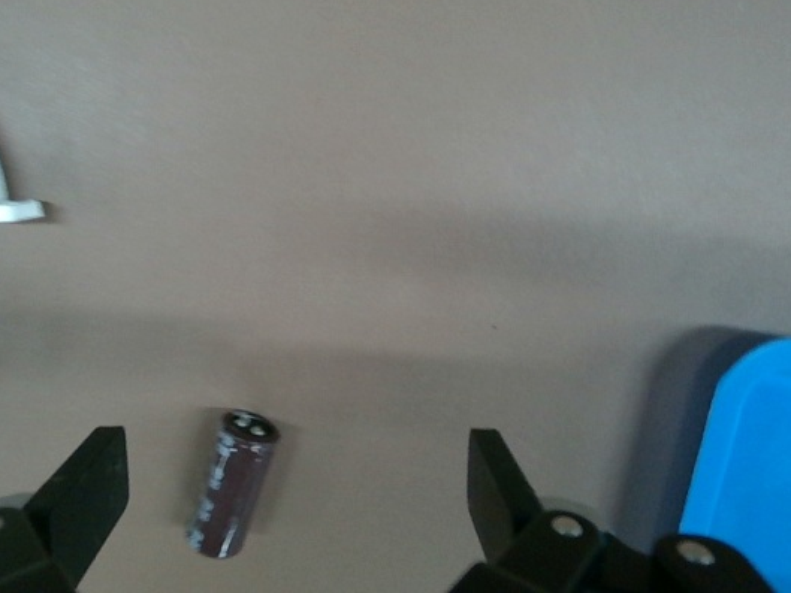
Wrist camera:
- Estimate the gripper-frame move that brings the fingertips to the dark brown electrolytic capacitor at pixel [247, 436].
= left 0.030m, down 0.037m, forward 0.099m
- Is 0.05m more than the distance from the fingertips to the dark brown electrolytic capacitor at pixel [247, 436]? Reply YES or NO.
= NO
